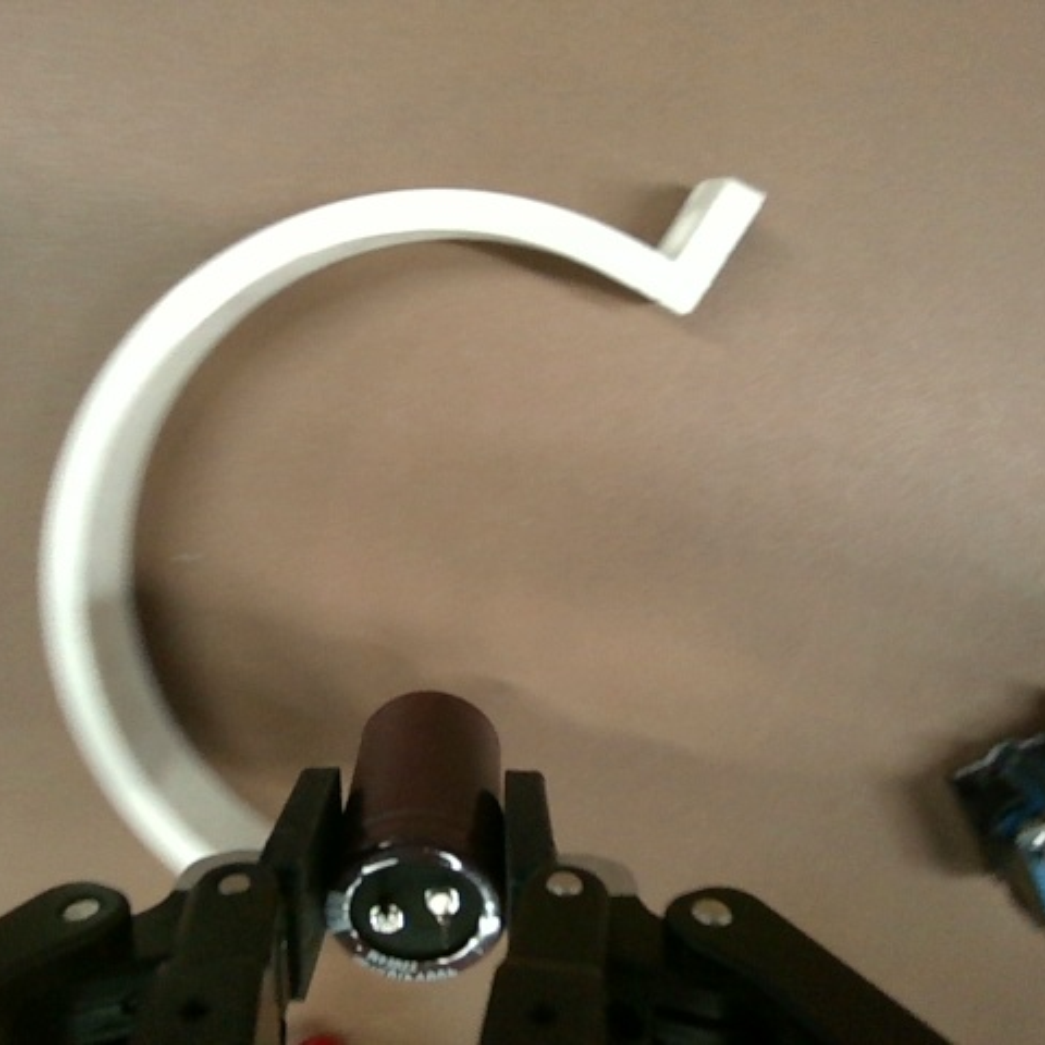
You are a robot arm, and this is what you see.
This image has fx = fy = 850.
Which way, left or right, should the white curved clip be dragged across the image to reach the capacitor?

right

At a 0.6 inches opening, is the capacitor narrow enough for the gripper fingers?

no

